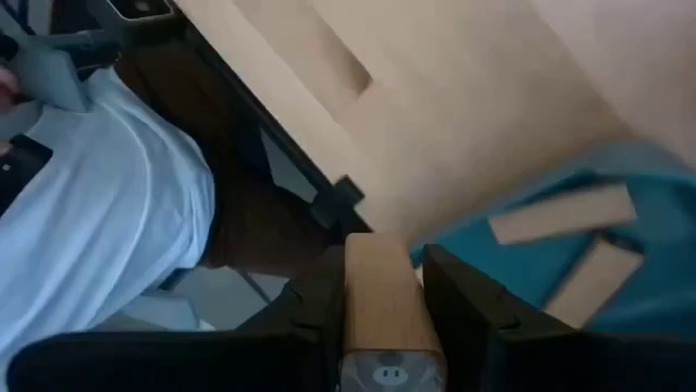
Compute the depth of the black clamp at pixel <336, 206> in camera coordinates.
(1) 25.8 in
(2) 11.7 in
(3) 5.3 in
(2) 11.7 in
